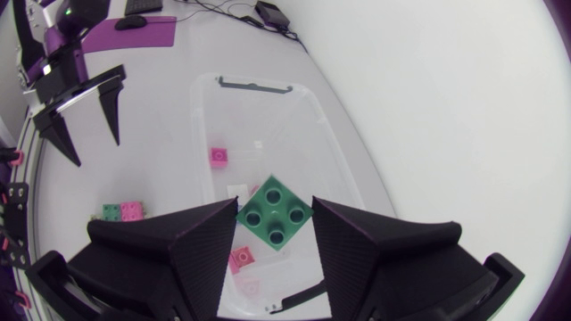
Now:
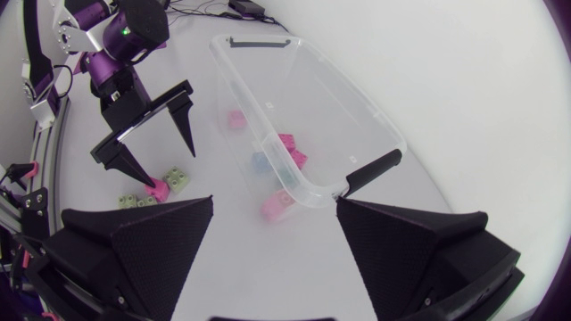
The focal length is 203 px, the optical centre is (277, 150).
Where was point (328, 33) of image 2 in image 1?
[347, 67]
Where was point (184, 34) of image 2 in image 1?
[196, 34]
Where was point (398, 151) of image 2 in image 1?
hidden
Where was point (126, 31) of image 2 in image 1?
moved
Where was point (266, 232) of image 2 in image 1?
hidden
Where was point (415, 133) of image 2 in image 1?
[406, 199]
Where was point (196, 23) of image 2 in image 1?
[213, 23]
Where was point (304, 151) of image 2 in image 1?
hidden
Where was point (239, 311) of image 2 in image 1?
out of view
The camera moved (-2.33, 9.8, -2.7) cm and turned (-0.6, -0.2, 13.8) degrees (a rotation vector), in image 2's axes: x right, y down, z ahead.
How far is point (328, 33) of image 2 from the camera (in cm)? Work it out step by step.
Match in image 1: (347, 67)
Lens distortion: too large to triangulate
Estimated depth ≈ 68.3 cm
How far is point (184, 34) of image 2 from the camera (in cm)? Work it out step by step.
Match in image 1: (196, 34)
Lens distortion: too large to triangulate
Estimated depth ≈ 60.7 cm
